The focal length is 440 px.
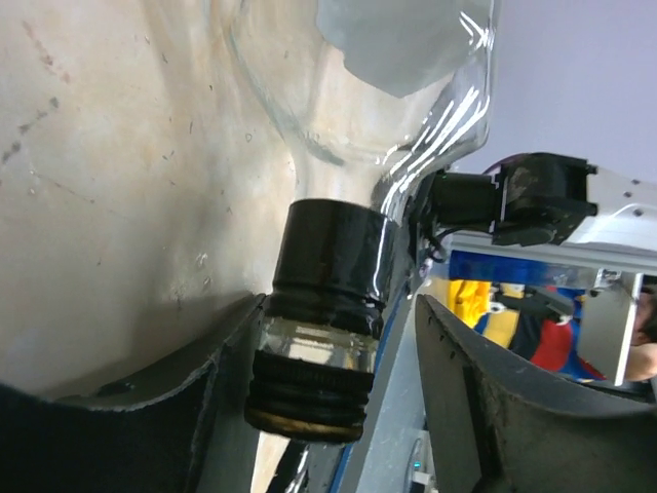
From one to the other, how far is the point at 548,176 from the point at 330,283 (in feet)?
1.28

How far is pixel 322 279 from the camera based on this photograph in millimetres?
98

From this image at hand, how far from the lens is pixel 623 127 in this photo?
669 millimetres

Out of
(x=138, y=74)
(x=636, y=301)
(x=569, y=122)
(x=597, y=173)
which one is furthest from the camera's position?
(x=636, y=301)

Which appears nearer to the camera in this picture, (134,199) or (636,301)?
(134,199)

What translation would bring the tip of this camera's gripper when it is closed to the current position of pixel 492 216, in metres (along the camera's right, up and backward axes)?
(0.164, 0.050, -0.303)

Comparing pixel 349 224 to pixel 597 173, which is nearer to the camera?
pixel 349 224

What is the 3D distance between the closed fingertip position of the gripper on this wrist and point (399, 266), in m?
0.25

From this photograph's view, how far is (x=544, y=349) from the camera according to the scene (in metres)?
1.50

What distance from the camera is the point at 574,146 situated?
708 millimetres

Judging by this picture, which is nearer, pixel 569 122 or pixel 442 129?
pixel 442 129

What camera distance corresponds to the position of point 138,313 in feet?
0.32

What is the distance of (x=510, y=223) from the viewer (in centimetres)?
43.5

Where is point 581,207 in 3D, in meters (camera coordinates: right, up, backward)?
(0.234, 0.036, -0.401)

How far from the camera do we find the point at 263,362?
97 mm

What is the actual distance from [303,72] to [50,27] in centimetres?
9.3

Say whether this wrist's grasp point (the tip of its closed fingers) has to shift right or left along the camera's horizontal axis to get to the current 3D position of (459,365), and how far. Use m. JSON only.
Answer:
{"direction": "right", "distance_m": 0.023}

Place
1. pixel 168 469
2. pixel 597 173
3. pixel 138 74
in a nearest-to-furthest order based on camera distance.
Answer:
pixel 168 469
pixel 138 74
pixel 597 173

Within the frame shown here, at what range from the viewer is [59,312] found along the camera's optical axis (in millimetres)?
80

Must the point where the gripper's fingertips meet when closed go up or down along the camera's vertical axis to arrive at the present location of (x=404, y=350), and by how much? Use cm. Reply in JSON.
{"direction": "down", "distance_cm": 8.5}

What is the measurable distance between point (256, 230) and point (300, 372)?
0.203 feet

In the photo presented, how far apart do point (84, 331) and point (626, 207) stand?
0.45 m

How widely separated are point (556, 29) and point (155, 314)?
0.72 meters

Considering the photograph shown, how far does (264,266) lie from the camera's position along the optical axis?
6.00 inches

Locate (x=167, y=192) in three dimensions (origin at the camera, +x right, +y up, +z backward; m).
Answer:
(-0.037, 0.012, -0.103)

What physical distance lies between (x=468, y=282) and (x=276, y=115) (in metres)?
0.88

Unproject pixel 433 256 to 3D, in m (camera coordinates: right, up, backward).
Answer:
(0.114, -0.011, -0.475)
